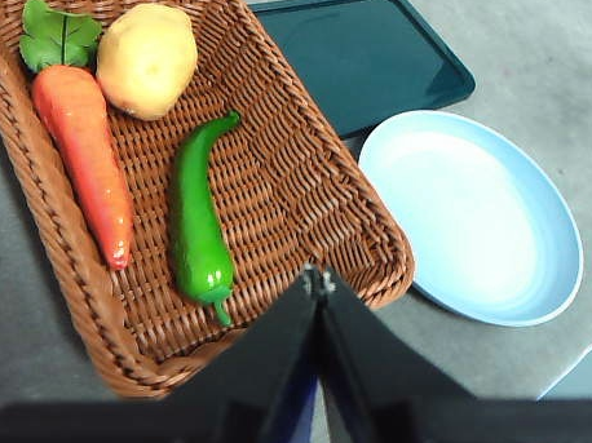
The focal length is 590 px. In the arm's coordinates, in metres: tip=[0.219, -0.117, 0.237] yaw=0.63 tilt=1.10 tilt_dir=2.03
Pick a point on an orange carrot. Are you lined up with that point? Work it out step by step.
Orange carrot: pixel (84, 155)
Spot straight below the gripper: below the picture
Offset right in the picture ≈ -0.088 m
Offset up in the picture ≈ 0.168 m
Picture right, in the arm's axes = (cos(yaw), sin(yaw)) = (cos(0.63), sin(0.63)) = (0.808, 0.589)
Picture up, in the arm's axes = (-sin(yaw), cos(yaw)) = (-0.589, 0.808)
Move = offset right * picture right + offset up * picture up = -0.088 * (0.808, 0.589) + 0.168 * (-0.589, 0.808) = (-0.170, 0.084) m
Target = tip + move = (0.219, -0.117) + (-0.170, 0.084) = (0.049, -0.033) m
Length of the move = sqrt((-0.170)^2 + 0.084^2) = 0.190 m
Lined up (within 0.02 m)? 0.190 >= 0.02, so no
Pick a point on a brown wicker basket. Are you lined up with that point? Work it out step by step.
Brown wicker basket: pixel (322, 194)
Spot straight below the gripper: below the picture
Offset right in the picture ≈ 0.064 m
Offset up in the picture ≈ 0.183 m
Picture right, in the arm's axes = (cos(yaw), sin(yaw)) = (cos(0.63), sin(0.63)) = (0.808, 0.589)
Picture up, in the arm's axes = (-sin(yaw), cos(yaw)) = (-0.589, 0.808)
Move = offset right * picture right + offset up * picture up = 0.064 * (0.808, 0.589) + 0.183 * (-0.589, 0.808) = (-0.056, 0.186) m
Target = tip + move = (0.219, -0.117) + (-0.056, 0.186) = (0.163, 0.069) m
Length of the move = sqrt((-0.056)^2 + 0.186^2) = 0.194 m
Lined up (within 0.02 m)? 0.194 >= 0.02, so no
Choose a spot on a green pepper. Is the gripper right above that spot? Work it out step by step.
Green pepper: pixel (199, 216)
Spot straight below the gripper: below the picture
Offset right in the picture ≈ -0.016 m
Offset up in the picture ≈ 0.143 m
Picture right, in the arm's axes = (cos(yaw), sin(yaw)) = (cos(0.63), sin(0.63)) = (0.808, 0.589)
Picture up, in the arm's axes = (-sin(yaw), cos(yaw)) = (-0.589, 0.808)
Move = offset right * picture right + offset up * picture up = -0.016 * (0.808, 0.589) + 0.143 * (-0.589, 0.808) = (-0.097, 0.106) m
Target = tip + move = (0.219, -0.117) + (-0.097, 0.106) = (0.122, -0.011) m
Length of the move = sqrt((-0.097)^2 + 0.106^2) = 0.144 m
Lined up (within 0.02 m)? 0.144 >= 0.02, so no
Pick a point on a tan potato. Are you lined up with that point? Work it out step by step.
Tan potato: pixel (148, 57)
Spot straight below the gripper: below the picture
Offset right in the picture ≈ -0.066 m
Offset up in the picture ≈ 0.235 m
Picture right, in the arm's axes = (cos(yaw), sin(yaw)) = (cos(0.63), sin(0.63)) = (0.808, 0.589)
Picture up, in the arm's axes = (-sin(yaw), cos(yaw)) = (-0.589, 0.808)
Move = offset right * picture right + offset up * picture up = -0.066 * (0.808, 0.589) + 0.235 * (-0.589, 0.808) = (-0.192, 0.151) m
Target = tip + move = (0.219, -0.117) + (-0.192, 0.151) = (0.027, 0.034) m
Length of the move = sqrt((-0.192)^2 + 0.151^2) = 0.244 m
Lined up (within 0.02 m)? 0.244 >= 0.02, so no
